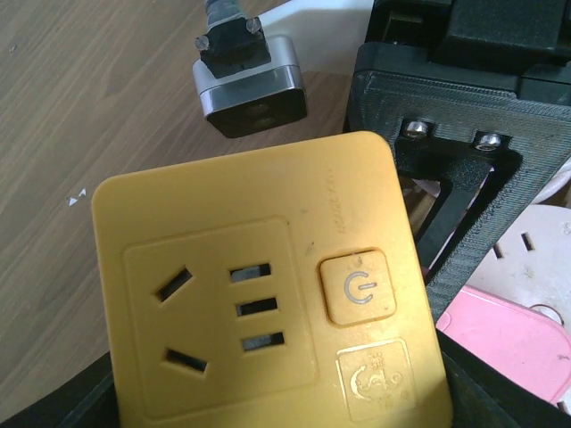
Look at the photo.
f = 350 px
Suppose I rotate this shot 90° counterclockwise to make it portrait. Will the yellow plug sit lower or higher in the frame than the small button near (x=359, y=296)?
=> Lower
Project the centers of the small button near (x=359, y=296) and the yellow plug onto the image's horizontal axis. Which end of the resulting interval, left or right, comes from the yellow plug?
=> Left
